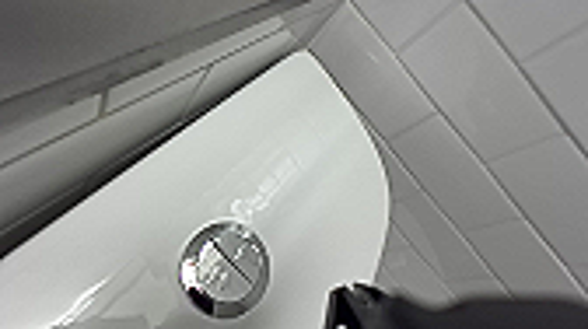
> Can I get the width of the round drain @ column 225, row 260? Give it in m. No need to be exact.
About 0.06 m
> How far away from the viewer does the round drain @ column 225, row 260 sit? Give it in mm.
About 207 mm
